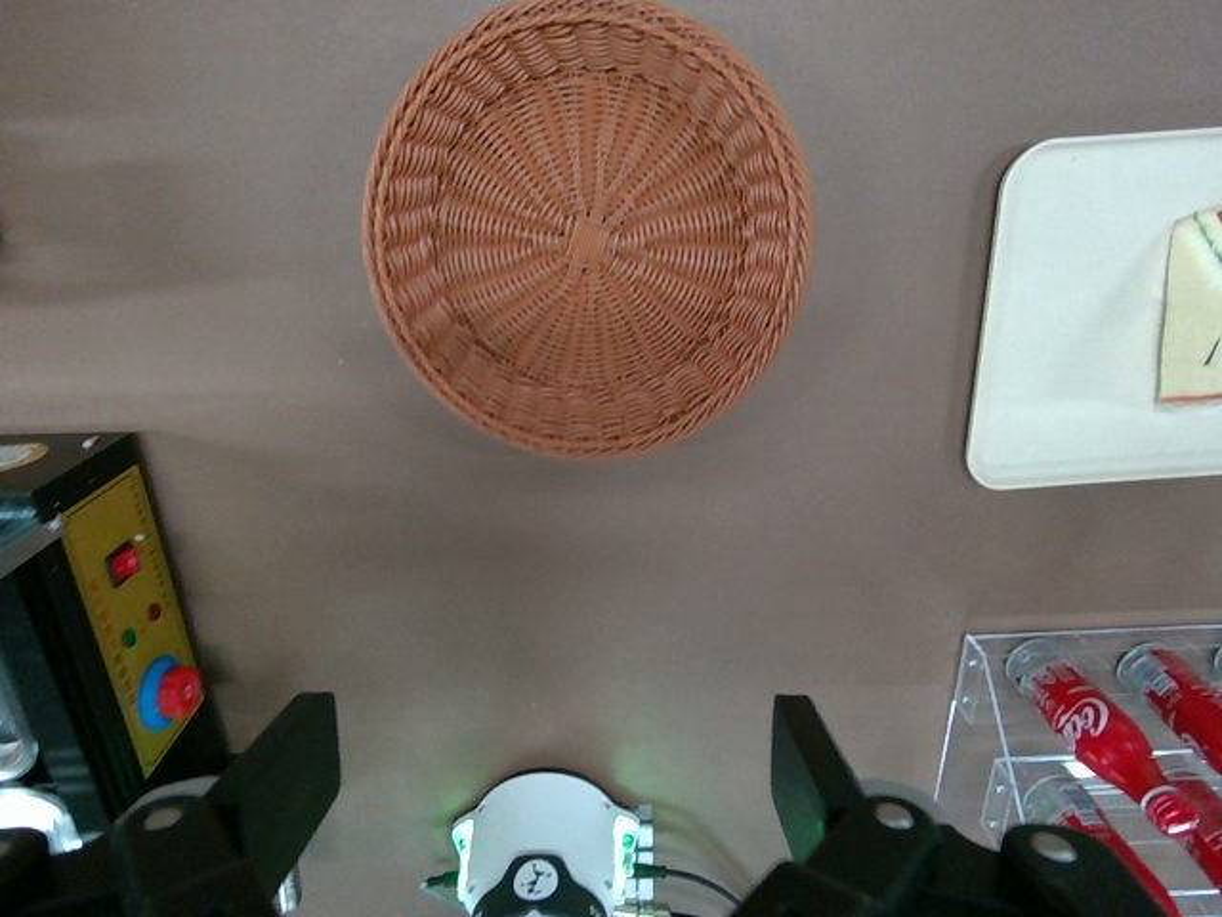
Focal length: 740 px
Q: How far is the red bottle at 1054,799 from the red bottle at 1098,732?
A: about 10.8 cm
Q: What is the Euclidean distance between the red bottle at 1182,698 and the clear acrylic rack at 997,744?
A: about 16.7 cm
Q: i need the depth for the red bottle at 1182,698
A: about 61.3 cm
